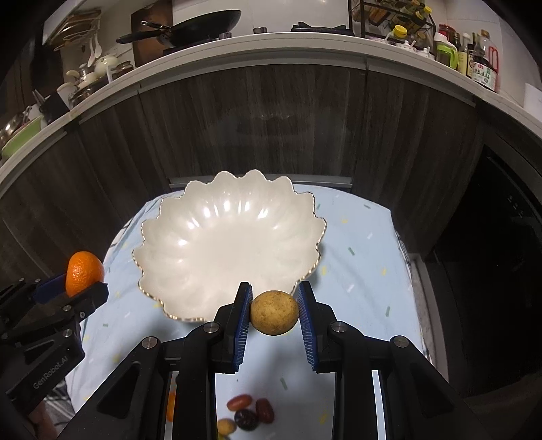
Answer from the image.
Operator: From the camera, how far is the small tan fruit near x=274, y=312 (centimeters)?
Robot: around 9.8 centimetres
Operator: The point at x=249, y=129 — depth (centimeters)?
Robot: around 48.2 centimetres
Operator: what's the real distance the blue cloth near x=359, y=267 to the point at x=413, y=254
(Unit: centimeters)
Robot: around 66.5 centimetres
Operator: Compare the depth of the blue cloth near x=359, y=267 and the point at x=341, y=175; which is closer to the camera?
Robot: the blue cloth near x=359, y=267
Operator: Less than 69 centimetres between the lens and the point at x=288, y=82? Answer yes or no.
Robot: yes
